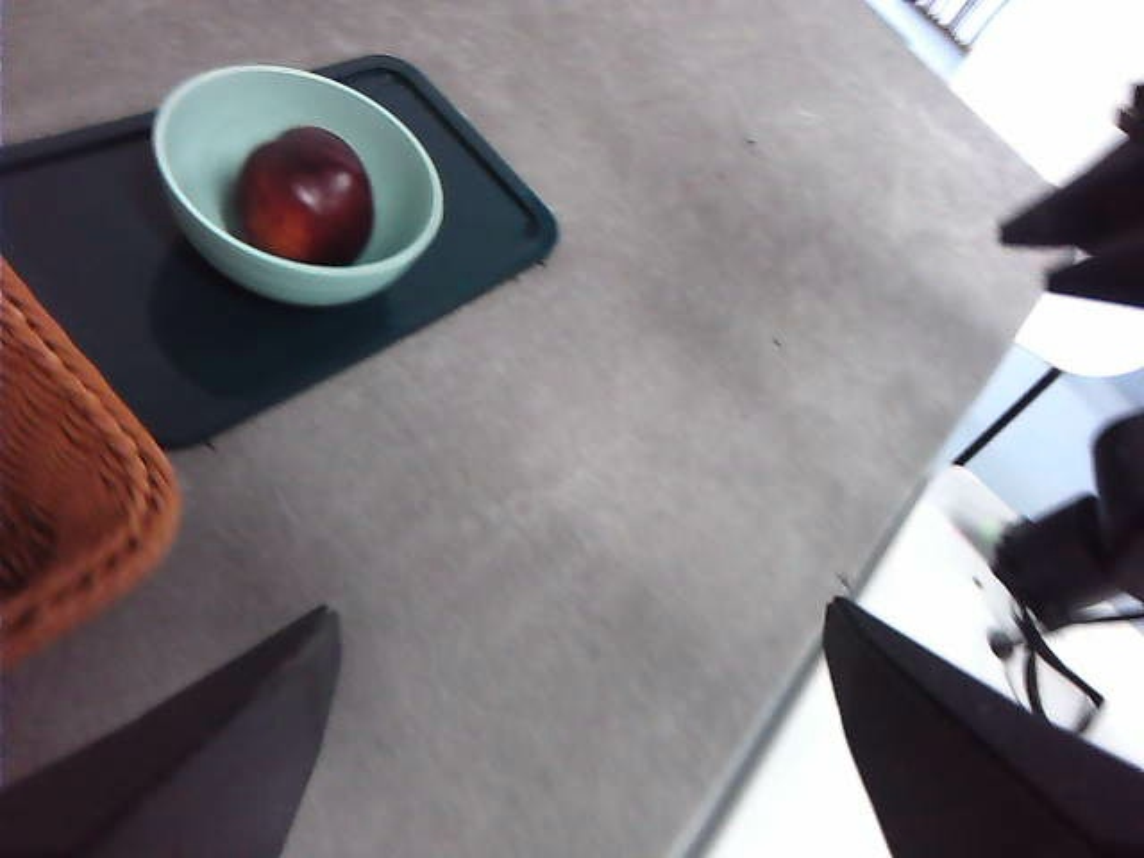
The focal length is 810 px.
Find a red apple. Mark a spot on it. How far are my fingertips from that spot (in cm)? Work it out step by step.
Where the fingertips would meet: pixel (592, 625), depth ≈ 12.3 cm
Red apple: pixel (304, 183), depth ≈ 35.9 cm
Forward = object depth − fingertip depth = 35.9 − 12.3 = 23.6 cm
Right of the fingertips ≈ -12.5 cm
Down from the fingertips ≈ -13.9 cm
Total distance = √(forward² + right² + down²) = √(23.6² + (-12.5)² + (-13.9)²) = 30.1 cm
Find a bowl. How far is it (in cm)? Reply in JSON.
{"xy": [220, 115], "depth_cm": 38.2}
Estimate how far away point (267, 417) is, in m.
0.361
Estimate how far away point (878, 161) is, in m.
0.716
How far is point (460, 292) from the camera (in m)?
0.436
